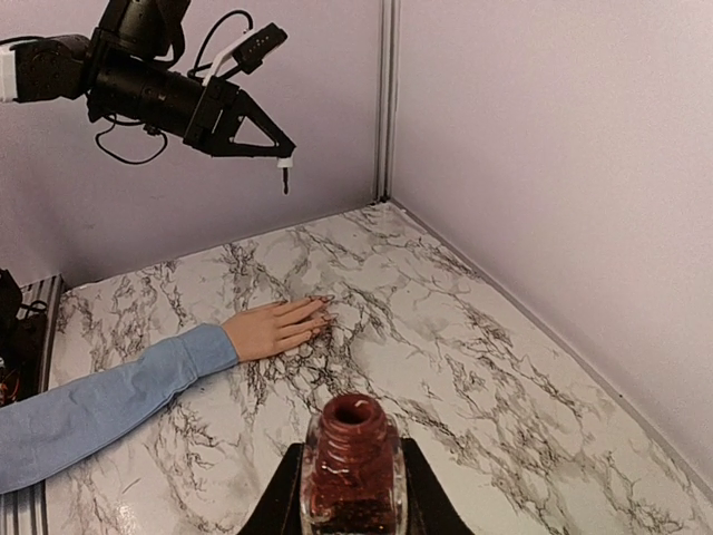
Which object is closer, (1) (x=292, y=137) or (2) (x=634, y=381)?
(2) (x=634, y=381)

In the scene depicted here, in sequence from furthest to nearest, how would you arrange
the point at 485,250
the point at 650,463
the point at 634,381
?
the point at 485,250
the point at 634,381
the point at 650,463

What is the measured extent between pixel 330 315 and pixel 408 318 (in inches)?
4.44

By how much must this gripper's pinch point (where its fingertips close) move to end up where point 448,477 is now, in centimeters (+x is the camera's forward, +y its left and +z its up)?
(26.1, -10.6, -17.3)

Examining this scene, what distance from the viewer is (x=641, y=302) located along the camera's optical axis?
386 mm

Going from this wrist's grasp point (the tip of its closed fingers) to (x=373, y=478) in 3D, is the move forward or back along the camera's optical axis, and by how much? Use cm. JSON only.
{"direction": "back", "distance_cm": 2.4}

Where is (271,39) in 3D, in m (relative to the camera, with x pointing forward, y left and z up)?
(0.323, 0.073, 0.217)

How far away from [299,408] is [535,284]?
1.304 feet

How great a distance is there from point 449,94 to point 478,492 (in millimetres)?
601

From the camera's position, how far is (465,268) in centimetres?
64.1

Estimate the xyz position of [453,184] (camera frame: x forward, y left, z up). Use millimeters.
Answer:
(670, -194, 145)

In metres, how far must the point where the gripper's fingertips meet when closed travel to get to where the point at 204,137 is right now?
0.31

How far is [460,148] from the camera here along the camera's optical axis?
63.0cm

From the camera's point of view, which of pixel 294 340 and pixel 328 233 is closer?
pixel 294 340

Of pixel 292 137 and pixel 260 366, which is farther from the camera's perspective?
pixel 292 137

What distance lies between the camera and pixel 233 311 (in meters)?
0.56

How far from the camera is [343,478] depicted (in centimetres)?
6.9

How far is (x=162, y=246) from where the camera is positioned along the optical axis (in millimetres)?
714

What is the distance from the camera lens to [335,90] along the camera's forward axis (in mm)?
711

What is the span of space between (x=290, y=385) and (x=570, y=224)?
1.410 ft

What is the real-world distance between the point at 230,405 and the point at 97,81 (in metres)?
0.38

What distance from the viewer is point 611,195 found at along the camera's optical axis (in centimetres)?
39.7

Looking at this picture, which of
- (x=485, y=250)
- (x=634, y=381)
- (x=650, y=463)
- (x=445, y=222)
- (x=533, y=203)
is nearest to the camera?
(x=650, y=463)

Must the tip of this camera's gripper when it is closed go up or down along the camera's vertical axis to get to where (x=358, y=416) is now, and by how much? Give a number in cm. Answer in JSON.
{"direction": "up", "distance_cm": 2.0}

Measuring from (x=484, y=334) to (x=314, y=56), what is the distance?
571 millimetres

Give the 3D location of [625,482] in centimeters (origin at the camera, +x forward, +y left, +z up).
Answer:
(31.6, -32.6, -25.4)

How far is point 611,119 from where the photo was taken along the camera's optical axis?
366mm
